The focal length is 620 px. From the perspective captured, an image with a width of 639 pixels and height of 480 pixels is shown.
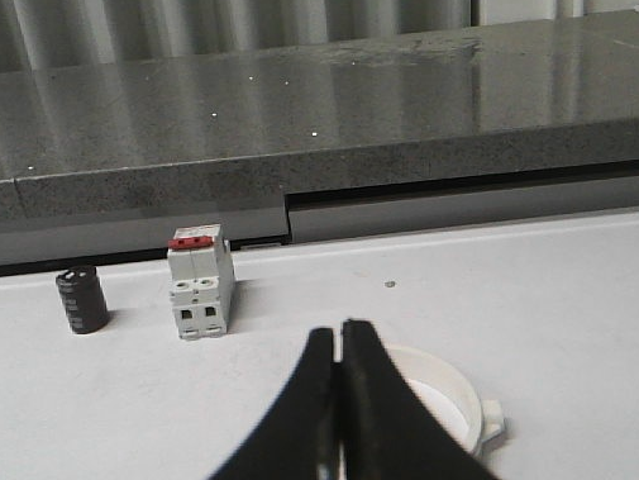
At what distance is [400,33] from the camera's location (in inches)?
42.37

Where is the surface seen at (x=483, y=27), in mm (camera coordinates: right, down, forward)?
(293, -378, 1085)

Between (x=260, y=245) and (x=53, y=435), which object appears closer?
(x=53, y=435)

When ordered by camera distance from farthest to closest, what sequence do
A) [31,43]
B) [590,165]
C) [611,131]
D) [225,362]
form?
[31,43], [590,165], [611,131], [225,362]

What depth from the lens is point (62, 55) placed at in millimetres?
1095

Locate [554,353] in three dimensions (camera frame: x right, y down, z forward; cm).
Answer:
(15.8, 7.6, 42.1)

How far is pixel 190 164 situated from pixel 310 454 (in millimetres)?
502

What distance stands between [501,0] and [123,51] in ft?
2.21

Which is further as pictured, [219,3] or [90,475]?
[219,3]

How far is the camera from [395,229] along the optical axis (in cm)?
60.6

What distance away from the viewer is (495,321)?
46.0cm

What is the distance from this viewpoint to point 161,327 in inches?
19.75

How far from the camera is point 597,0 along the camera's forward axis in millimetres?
1108

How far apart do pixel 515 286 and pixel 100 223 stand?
37.5cm

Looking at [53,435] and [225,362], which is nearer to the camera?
[53,435]

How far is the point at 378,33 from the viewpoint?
42.70 inches

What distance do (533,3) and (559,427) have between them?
0.94m

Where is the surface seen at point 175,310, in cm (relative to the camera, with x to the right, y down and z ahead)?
(-10.7, 5.2, 47.0)

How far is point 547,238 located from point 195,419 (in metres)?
0.35

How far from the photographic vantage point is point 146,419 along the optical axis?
0.41m

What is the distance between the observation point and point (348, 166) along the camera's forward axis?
0.56 metres

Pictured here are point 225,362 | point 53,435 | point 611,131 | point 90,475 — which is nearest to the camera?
point 90,475

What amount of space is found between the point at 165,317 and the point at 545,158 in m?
0.36
